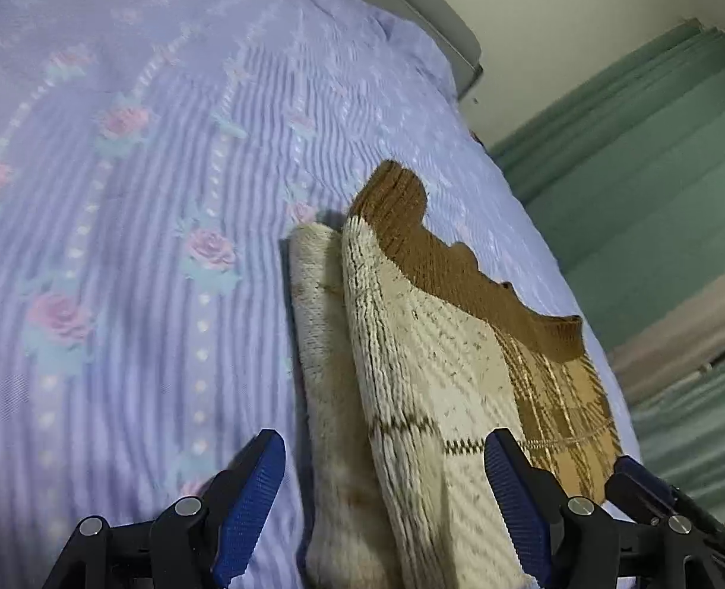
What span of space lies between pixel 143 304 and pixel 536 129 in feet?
8.114

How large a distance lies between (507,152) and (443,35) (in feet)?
3.096

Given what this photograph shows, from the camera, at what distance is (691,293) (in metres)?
1.083

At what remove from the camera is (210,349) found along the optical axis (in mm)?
119

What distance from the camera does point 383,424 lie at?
10.2cm

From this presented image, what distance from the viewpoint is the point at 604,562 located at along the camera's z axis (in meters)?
0.043

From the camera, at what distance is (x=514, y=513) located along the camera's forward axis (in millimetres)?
74

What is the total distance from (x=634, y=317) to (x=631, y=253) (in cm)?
31.3

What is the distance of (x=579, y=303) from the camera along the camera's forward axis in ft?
4.965

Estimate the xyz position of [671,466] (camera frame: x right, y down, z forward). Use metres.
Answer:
(1.180, 0.612, 0.896)

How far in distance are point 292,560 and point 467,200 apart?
0.461 metres

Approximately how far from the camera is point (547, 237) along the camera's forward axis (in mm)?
1756

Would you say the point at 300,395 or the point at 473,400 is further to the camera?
the point at 473,400

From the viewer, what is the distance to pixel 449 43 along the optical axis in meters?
1.479

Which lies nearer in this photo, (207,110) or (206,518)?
(206,518)

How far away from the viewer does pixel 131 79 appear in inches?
5.61

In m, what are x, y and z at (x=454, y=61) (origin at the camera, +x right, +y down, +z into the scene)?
(0.437, -1.208, 1.544)

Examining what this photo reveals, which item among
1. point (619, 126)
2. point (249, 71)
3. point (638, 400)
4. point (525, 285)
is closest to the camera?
point (249, 71)

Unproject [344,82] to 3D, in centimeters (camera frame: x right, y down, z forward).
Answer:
(-2.5, -25.4, 38.2)

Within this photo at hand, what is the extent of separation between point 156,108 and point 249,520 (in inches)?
7.22

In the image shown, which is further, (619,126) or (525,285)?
(619,126)

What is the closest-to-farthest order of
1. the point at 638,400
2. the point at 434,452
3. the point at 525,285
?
the point at 434,452 < the point at 525,285 < the point at 638,400

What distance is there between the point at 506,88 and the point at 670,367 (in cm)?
183.2
